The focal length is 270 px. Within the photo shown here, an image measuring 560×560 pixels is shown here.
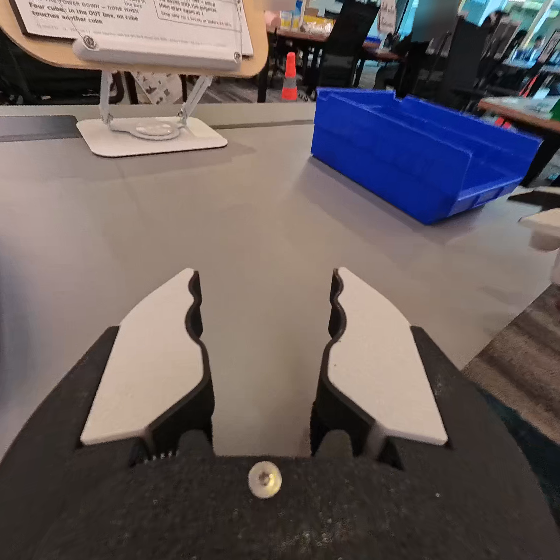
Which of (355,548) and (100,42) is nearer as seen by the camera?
(355,548)

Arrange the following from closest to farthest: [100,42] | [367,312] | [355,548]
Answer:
1. [355,548]
2. [367,312]
3. [100,42]

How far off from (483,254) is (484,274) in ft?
0.16

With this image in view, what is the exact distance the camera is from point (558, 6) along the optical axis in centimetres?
511.7

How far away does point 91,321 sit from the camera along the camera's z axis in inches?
8.04

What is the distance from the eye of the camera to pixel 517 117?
136.3 centimetres

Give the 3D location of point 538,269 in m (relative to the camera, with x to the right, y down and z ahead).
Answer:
(0.325, -0.012, 0.360)

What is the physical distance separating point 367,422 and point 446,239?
1.263 ft

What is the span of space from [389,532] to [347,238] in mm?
321

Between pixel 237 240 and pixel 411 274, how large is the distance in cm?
19.7

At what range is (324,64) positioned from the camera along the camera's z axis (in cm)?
263.3

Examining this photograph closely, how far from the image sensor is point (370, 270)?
30.5 cm

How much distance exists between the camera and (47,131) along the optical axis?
17.28 inches

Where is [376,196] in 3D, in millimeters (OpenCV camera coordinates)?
(152, -131, 448)

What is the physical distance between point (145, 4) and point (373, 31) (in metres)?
4.34

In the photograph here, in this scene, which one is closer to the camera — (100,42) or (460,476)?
(460,476)

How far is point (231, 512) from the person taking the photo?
0.142ft

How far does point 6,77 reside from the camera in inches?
49.97

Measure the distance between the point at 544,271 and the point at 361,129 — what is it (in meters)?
0.31

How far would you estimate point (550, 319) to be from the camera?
1.41 meters

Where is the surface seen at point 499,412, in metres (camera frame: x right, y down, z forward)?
(0.240, 0.147, 0.306)

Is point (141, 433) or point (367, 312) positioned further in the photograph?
point (367, 312)

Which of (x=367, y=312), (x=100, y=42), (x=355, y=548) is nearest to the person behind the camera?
(x=355, y=548)
